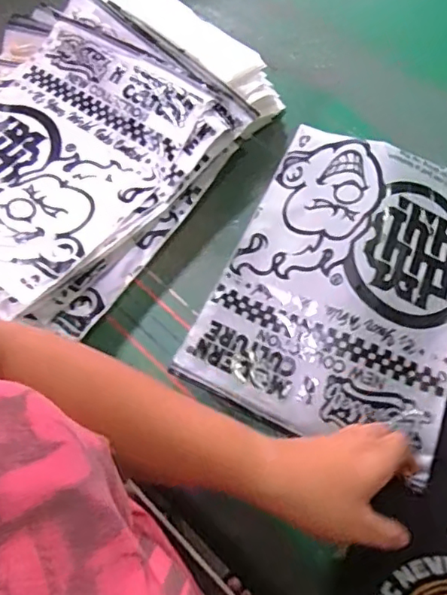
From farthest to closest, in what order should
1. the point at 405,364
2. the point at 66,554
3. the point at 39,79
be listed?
the point at 39,79
the point at 405,364
the point at 66,554

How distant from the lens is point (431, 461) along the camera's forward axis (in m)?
0.494

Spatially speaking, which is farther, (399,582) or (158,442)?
(399,582)

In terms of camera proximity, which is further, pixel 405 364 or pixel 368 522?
pixel 405 364

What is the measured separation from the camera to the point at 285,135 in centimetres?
68.2

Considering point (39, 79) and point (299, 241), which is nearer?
point (299, 241)

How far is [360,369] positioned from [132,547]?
0.277m

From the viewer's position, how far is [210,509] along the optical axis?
0.498 metres

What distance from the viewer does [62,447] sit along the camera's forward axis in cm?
29.0

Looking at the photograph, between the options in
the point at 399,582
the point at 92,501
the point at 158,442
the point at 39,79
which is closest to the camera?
the point at 92,501

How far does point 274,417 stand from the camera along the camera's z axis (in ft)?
1.743

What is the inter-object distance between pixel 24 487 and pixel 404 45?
0.725m

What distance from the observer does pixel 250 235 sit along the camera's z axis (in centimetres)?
59.6

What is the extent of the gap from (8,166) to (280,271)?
0.324m

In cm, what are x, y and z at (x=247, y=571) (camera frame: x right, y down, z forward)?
(2.1, 21.5, 48.6)

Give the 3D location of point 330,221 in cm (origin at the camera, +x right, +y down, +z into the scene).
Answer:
(11.4, -8.3, 56.7)

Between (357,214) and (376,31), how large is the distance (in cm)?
36.5

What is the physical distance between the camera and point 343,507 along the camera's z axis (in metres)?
0.396

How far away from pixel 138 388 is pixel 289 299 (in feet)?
0.735

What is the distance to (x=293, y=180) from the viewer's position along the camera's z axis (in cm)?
60.6

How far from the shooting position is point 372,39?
28.88 inches

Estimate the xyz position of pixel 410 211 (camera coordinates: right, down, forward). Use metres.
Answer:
(0.192, -0.090, 0.545)

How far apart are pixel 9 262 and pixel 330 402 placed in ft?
1.094
